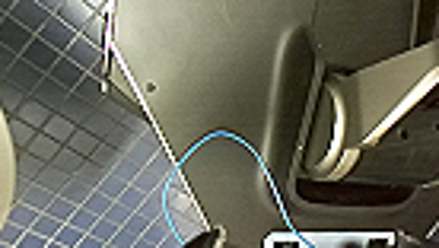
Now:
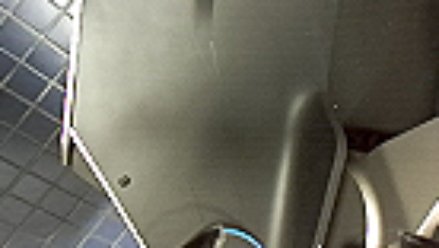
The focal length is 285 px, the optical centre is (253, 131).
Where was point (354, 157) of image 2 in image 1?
[330, 76]
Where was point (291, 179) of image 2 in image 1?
[280, 97]
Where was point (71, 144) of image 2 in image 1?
[111, 55]
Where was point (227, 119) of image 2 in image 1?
[230, 44]
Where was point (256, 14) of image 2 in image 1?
out of view
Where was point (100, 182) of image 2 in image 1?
[131, 88]
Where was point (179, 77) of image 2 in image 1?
[194, 7]
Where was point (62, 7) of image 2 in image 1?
out of view
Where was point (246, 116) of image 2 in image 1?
[246, 43]
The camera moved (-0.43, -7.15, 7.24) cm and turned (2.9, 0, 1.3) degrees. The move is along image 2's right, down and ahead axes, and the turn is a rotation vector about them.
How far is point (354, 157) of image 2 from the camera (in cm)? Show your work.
In image 1: (330, 76)
Lens distortion: small
Corrected for the turn = (330, 76) rotated by (-2.9, 0, -1.3) degrees = (328, 89)
Shift in y = 89 − 157 = -68 px
Pixels from centre = 89 − 131 = -42 px
Depth = (focal length × move down − pixels from centre × move ahead) ÷ shift = (285 × (-7.15) − (-42) × 7.24) ÷ (-68) = (-2037.75 − (-304.08)) ÷ (-68) = -1733.67 ÷ (-68) = 25.5 cm
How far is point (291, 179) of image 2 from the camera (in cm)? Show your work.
In image 1: (280, 97)
Lens distortion: small
Corrected for the turn = (280, 97) rotated by (-2.9, 0, -1.3) degrees = (279, 111)
Shift in y = 111 − 179 = -68 px
Pixels from centre = 111 − 131 = -20 px
Depth = (focal length × move down − pixels from centre × move ahead) ÷ shift = (285 × (-7.15) − (-20) × 7.24) ÷ (-68) = (-2037.75 − (-144.8)) ÷ (-68) = -1892.95 ÷ (-68) = 27.8 cm
